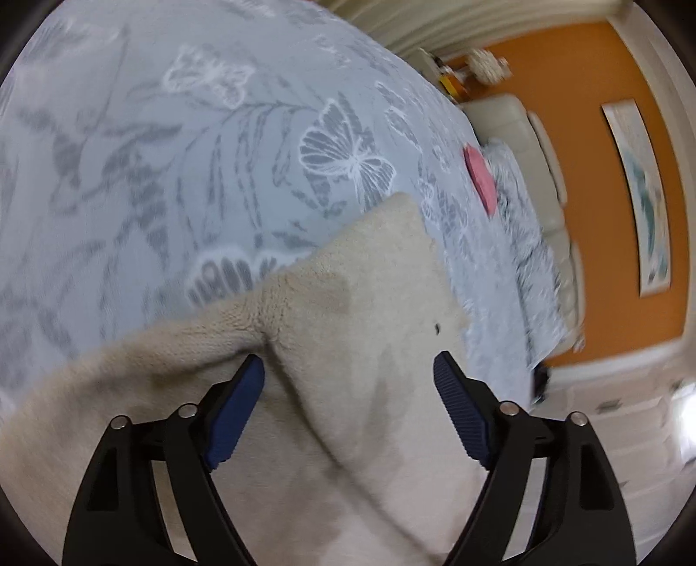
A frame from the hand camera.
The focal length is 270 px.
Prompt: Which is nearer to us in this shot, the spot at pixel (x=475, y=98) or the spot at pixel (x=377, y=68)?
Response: The spot at pixel (x=377, y=68).

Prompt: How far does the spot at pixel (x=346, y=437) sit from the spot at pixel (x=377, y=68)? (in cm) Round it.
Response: 52 cm.

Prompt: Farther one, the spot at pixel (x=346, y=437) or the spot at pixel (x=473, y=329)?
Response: The spot at pixel (x=473, y=329).

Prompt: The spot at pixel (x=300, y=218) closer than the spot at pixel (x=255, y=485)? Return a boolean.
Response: False

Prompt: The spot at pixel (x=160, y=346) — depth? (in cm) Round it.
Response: 9 cm.

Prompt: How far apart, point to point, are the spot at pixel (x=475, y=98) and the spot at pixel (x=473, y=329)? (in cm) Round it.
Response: 182 cm.

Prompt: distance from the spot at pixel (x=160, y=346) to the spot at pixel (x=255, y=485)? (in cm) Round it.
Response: 9 cm.

